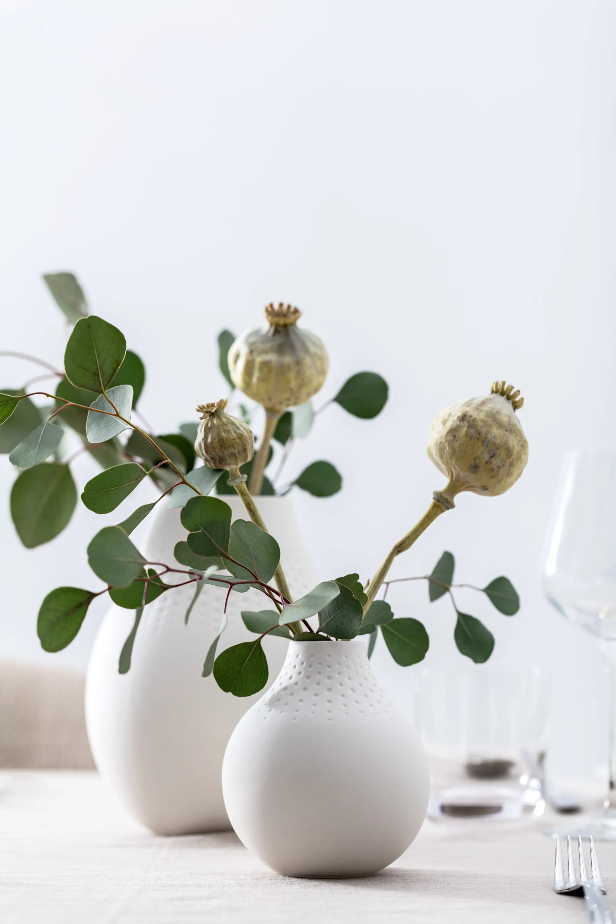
Query: What gripper opening do I need for the round green leaf near (42, 503) (cm)?
Result: 4.3cm
Query: Find the true width of the blurred glassware in background near (483, 740). Measure in cm.
Result: 8.5cm
Query: Am I right that the dried poppy seed pod near (479, 444) is wider than 3cm? Yes or no?
Result: yes
Query: What size is the round green leaf near (42, 503) along its longest edge (cm)?
Result: 6.1cm
Query: Which one is farther, camera-wise: the round green leaf near (42, 503) or the dried poppy seed pod near (479, 444)?
Result: the round green leaf
Query: Give the depth of the poppy pod stem near (262, 525) relative to the camera. Measure in cm.
Result: 67.6cm
